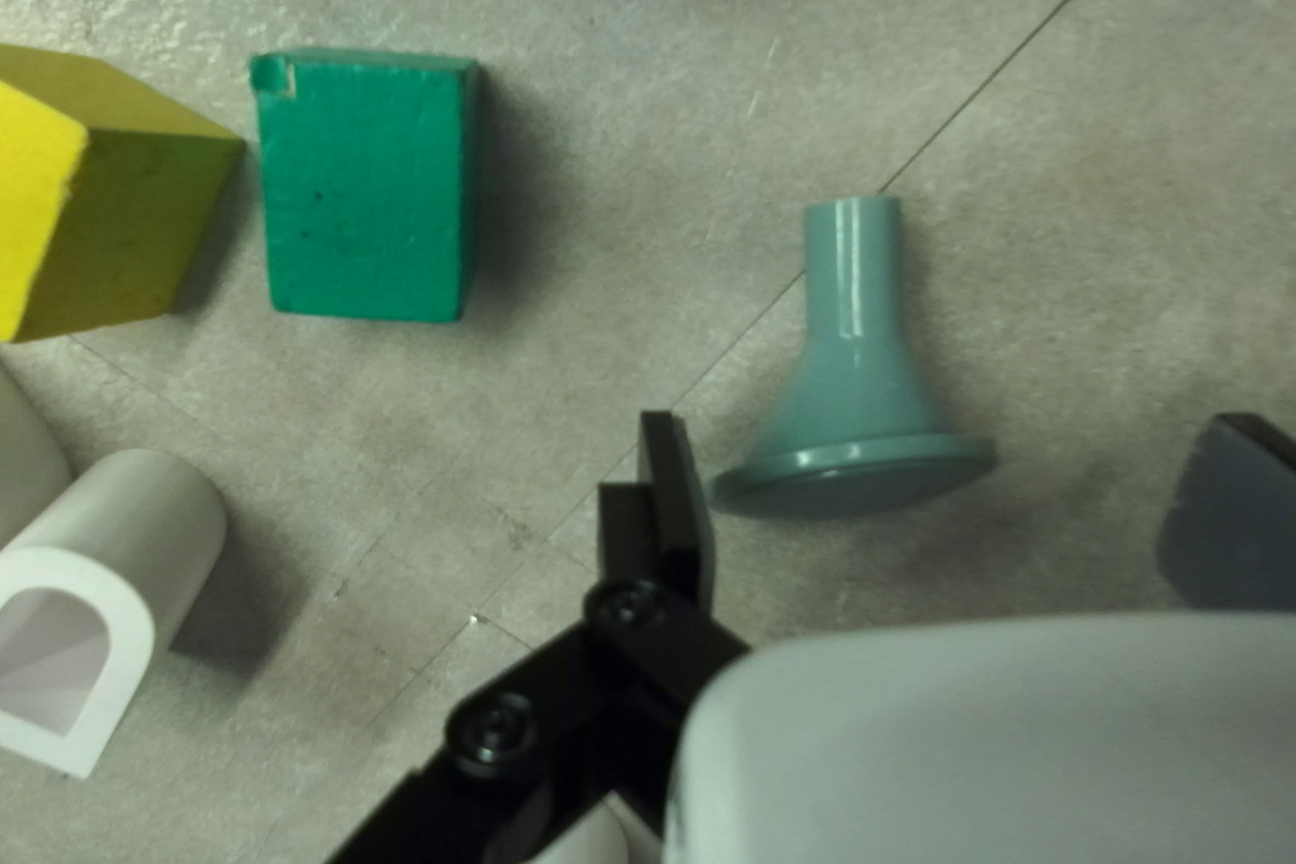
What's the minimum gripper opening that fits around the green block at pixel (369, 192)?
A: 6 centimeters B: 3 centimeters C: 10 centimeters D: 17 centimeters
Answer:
B
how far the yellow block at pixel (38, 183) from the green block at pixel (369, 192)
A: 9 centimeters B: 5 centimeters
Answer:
B
